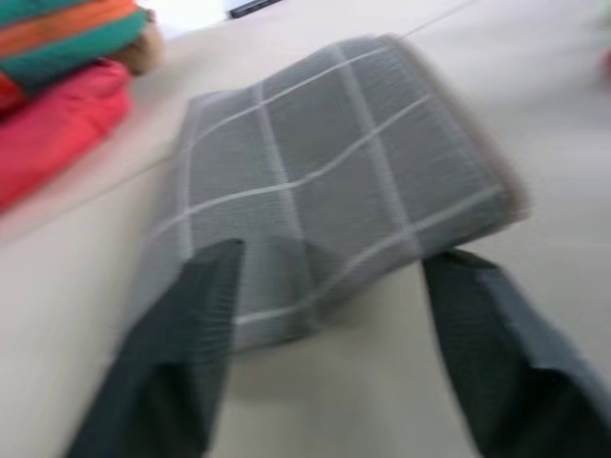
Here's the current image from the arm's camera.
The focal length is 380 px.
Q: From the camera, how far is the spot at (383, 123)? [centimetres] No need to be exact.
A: 13 cm
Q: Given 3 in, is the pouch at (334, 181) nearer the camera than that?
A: nope
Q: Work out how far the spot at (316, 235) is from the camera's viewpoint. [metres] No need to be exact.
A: 0.12 m
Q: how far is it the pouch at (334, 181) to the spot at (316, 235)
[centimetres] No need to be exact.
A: 2 cm
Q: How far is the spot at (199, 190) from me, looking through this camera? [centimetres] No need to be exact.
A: 16 cm
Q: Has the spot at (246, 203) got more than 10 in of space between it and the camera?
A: nope
